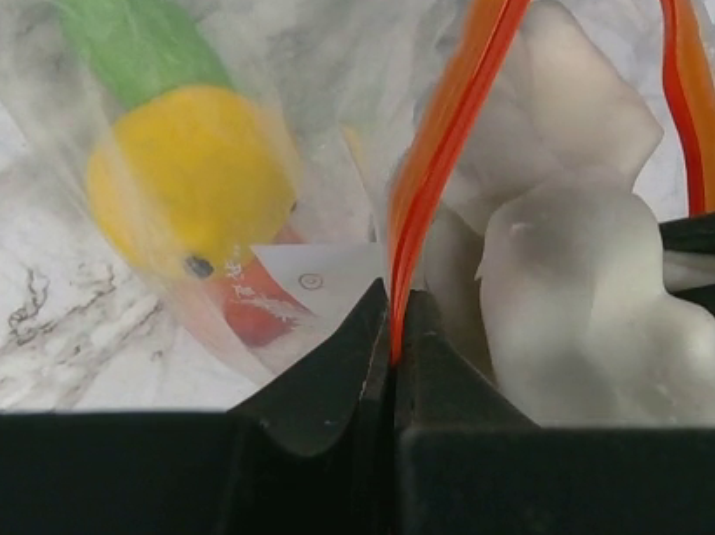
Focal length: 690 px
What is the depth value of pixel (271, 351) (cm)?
Looks like 34.3 centimeters.
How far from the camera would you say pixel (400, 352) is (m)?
About 0.104 meters from the camera.
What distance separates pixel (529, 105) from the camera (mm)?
159 millimeters from the camera.
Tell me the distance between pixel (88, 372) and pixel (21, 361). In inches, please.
~1.1 inches
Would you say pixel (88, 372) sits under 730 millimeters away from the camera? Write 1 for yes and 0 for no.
1
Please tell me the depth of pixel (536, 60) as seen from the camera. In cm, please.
Pixel (536, 60) sits about 16.2 centimeters away.
